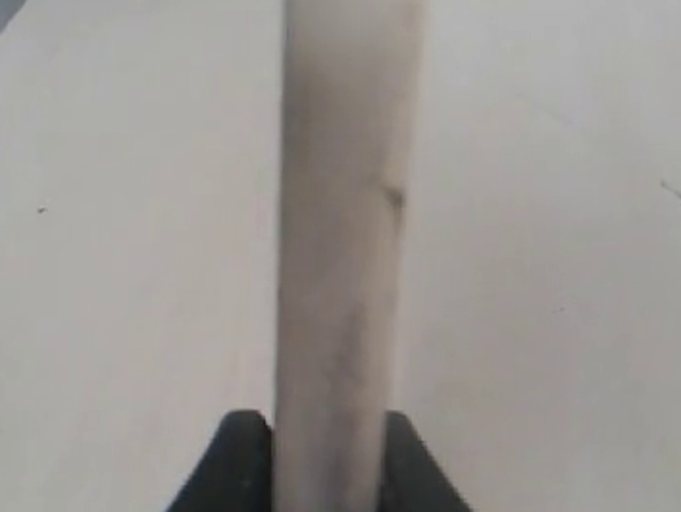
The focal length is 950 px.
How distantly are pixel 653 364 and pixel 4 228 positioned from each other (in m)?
0.266

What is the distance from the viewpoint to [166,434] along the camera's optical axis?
0.996ft

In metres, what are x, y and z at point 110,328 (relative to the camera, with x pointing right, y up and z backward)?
(-0.084, -0.026, -0.345)

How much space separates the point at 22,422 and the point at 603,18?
316 mm

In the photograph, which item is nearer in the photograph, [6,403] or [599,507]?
[599,507]

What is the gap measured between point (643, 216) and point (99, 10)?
1.164 feet

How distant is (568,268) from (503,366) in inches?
1.97

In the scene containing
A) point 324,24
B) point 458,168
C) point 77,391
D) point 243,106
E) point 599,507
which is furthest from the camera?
point 243,106

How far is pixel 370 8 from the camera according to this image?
6.7 cm

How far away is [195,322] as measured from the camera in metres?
0.340

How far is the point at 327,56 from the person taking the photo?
6.9 cm

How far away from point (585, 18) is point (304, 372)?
412 millimetres

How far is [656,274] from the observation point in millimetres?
323

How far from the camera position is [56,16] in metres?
0.560

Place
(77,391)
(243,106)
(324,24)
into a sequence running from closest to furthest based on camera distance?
1. (324,24)
2. (77,391)
3. (243,106)

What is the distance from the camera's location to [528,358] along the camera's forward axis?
0.997ft

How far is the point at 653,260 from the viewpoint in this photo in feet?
1.076

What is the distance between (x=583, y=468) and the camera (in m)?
0.271

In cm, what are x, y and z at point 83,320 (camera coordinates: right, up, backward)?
(-9.5, -2.4, -35.1)

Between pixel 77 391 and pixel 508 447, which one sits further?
pixel 77 391

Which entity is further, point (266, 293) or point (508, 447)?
point (266, 293)

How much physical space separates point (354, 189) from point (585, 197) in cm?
29.9

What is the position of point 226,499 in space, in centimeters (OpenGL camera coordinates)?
(-1.1, -2.3, -9.2)
